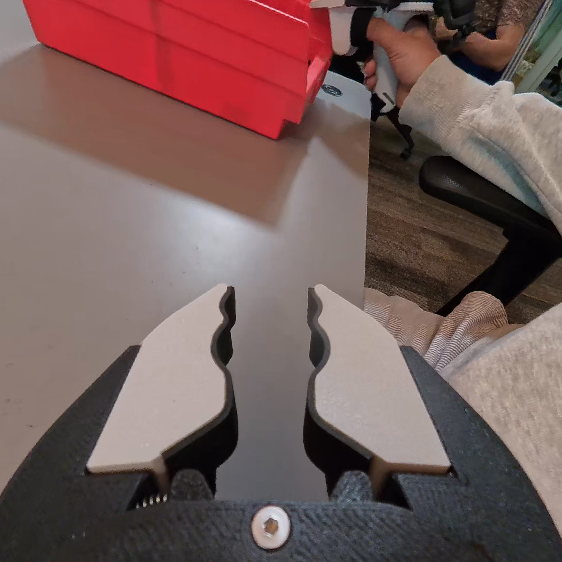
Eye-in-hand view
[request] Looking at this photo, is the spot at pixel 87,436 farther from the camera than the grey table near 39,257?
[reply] No.
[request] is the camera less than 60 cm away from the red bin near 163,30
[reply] Yes.
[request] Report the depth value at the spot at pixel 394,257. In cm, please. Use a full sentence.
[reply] Along the camera's viewing axis, the spot at pixel 394,257 is 152.1 cm out.
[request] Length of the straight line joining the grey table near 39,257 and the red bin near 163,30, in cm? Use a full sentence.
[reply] The direct distance between the grey table near 39,257 and the red bin near 163,30 works out to 24.2 cm.
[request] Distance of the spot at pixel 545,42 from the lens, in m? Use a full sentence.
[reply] Along the camera's viewing axis, the spot at pixel 545,42 is 3.491 m out.
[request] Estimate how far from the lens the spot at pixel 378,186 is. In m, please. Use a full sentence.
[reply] The spot at pixel 378,186 appears at a camera distance of 1.909 m.
